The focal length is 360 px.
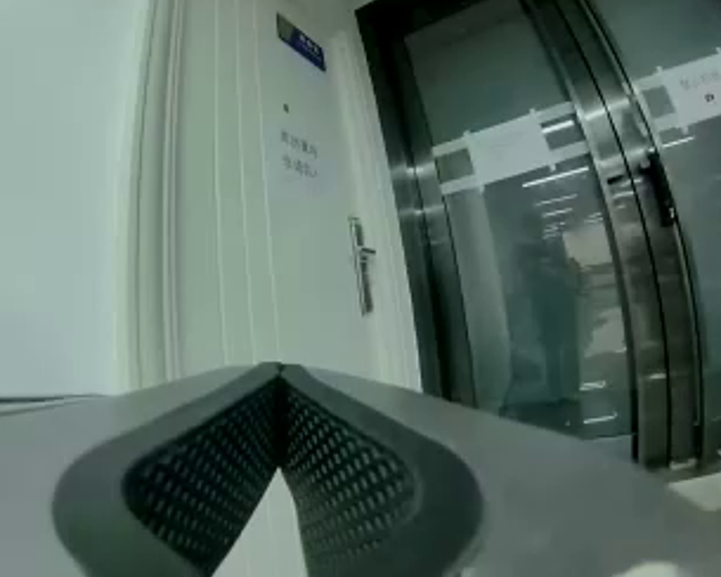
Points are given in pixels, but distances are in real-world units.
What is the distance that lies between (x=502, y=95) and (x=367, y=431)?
5.596ft

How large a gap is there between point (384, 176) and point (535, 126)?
0.687 meters

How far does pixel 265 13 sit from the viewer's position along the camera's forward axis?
0.891m

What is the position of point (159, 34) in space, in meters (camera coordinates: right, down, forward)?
(-0.391, -0.488, 0.508)

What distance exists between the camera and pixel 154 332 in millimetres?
513

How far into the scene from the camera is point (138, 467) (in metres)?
0.058

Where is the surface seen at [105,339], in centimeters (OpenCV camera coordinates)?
(-36.1, 9.3, 44.9)

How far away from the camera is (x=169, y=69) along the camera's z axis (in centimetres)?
54.3

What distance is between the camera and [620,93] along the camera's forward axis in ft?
3.865

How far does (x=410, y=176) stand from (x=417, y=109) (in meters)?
0.357

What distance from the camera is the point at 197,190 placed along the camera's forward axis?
65.6cm

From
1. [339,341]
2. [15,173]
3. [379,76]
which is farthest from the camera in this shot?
[379,76]

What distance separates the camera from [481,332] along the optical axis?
154.4 cm

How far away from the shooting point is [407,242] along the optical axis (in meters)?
1.543

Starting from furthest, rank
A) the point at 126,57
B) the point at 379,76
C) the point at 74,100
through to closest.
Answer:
the point at 379,76 > the point at 126,57 > the point at 74,100

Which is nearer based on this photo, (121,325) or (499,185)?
(121,325)

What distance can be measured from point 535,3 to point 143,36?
1697 millimetres

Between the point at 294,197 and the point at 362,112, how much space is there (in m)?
0.632

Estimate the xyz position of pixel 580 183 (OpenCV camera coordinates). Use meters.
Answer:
(0.890, -0.370, 1.310)

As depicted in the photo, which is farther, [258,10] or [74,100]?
[258,10]

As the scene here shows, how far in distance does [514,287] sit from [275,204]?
1.057 meters

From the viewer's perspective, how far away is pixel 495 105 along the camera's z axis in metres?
1.431

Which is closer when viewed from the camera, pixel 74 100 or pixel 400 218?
pixel 74 100
